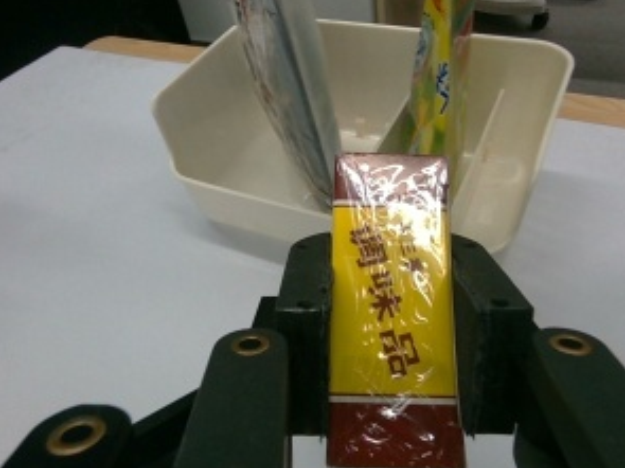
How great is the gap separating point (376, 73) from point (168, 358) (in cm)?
23.9

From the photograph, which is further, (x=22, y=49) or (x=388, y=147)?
(x=22, y=49)

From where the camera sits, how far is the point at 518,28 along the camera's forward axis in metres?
1.624

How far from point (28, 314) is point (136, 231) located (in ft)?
0.285

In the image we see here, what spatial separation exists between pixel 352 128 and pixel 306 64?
169 millimetres

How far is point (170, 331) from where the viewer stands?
11.24 inches

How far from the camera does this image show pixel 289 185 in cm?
35.2

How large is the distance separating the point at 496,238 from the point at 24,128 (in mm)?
461

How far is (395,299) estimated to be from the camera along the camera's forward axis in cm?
8.8

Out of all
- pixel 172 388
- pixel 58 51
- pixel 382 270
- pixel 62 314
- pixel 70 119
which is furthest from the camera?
pixel 58 51

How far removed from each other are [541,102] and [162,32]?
5.010 feet

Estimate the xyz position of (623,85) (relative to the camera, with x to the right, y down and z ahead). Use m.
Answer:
(0.936, -0.446, 1.321)

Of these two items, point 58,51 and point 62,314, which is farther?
point 58,51

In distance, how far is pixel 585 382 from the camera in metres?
0.058

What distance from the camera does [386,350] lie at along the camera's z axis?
0.280 ft

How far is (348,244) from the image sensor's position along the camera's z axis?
9.3cm

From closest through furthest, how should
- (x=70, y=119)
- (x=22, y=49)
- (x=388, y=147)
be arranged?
(x=388, y=147) → (x=70, y=119) → (x=22, y=49)

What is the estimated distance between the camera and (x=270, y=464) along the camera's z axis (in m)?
0.048

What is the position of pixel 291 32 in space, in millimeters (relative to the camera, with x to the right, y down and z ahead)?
(-9, -88, 204)

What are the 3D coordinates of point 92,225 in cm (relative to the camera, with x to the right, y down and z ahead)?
(-16.8, -0.6, 36.3)

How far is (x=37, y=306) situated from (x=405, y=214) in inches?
12.07

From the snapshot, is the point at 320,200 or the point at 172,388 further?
the point at 320,200

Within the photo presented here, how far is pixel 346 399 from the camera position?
0.274 ft
